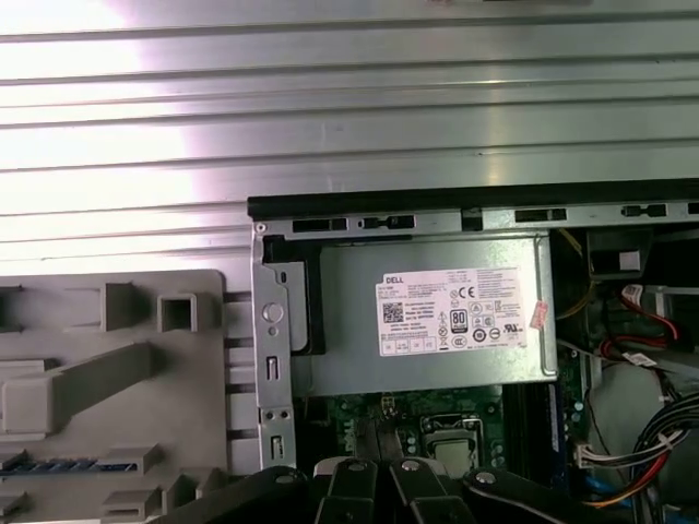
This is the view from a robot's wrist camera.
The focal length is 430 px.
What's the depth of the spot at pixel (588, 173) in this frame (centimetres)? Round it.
About 39 centimetres

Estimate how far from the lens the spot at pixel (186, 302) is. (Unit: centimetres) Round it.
About 35 centimetres

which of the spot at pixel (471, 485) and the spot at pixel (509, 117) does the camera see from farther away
The spot at pixel (509, 117)

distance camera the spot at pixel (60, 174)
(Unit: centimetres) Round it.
About 37 centimetres

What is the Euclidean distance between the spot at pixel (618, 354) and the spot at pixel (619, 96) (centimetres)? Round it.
About 23 centimetres

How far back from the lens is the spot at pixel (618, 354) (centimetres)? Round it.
About 34 centimetres

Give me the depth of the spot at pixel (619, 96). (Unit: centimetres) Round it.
About 39 centimetres

